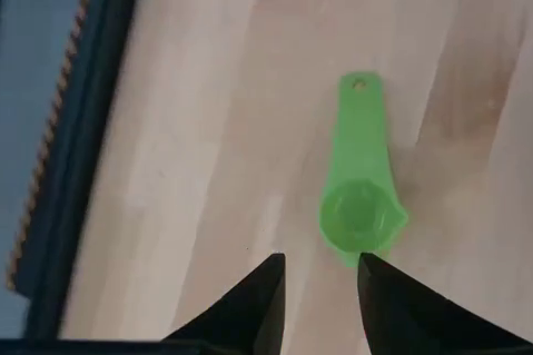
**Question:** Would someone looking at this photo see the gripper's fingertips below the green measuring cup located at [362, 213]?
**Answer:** yes

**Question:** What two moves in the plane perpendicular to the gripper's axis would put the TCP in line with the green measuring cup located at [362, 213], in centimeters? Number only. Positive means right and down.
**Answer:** (4.4, 3.9)

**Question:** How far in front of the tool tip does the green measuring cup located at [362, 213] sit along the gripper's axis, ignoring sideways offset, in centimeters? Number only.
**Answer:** 14.6

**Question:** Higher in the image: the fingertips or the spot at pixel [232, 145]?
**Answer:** the spot at pixel [232, 145]

